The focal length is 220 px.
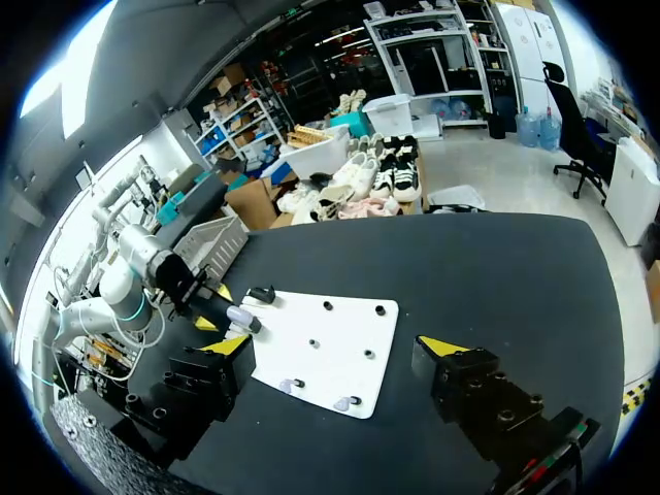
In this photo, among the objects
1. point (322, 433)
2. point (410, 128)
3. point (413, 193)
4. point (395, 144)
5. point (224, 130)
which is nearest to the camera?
point (322, 433)

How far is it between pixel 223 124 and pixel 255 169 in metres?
1.353

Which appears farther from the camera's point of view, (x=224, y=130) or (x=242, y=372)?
(x=224, y=130)

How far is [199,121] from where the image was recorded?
3705 mm

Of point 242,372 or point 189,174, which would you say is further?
point 189,174

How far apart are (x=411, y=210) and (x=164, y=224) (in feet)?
7.549

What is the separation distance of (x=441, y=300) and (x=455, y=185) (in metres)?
1.707

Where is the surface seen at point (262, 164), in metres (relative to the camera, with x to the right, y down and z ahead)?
(-1.192, -1.563, 3.223)

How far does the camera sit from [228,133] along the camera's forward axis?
3339 mm

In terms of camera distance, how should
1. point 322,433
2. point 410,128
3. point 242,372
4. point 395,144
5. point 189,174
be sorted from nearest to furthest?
point 242,372 → point 322,433 → point 395,144 → point 410,128 → point 189,174

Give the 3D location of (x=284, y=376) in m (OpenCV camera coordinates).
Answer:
(-0.071, 0.166, 0.268)

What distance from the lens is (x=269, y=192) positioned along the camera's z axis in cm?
181.8

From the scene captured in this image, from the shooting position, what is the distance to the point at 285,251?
0.477 meters

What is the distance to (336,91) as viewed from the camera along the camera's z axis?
2800mm

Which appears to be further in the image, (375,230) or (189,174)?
(189,174)

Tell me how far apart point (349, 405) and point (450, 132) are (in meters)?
3.167

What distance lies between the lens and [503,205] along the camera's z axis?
121.1 cm

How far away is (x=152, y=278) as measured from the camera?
277 mm

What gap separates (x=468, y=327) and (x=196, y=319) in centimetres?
41.3

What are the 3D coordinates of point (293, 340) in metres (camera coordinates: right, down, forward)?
(-0.061, 0.122, 0.303)

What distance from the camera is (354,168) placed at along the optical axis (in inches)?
37.69

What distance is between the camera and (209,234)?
69.0 centimetres

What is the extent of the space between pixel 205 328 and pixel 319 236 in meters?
0.291
